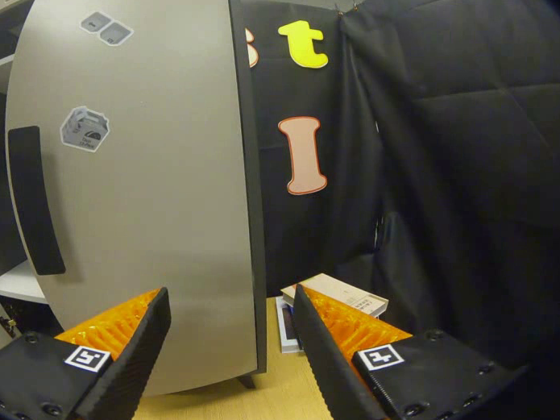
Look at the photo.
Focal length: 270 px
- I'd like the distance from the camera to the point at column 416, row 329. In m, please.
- 0.782 m
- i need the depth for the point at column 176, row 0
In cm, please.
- 17.6 cm
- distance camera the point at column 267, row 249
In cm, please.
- 85.2 cm
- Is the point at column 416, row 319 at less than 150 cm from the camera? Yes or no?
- yes
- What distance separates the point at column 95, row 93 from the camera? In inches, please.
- 6.8 in
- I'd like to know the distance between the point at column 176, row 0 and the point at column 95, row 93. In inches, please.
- 6.2 in
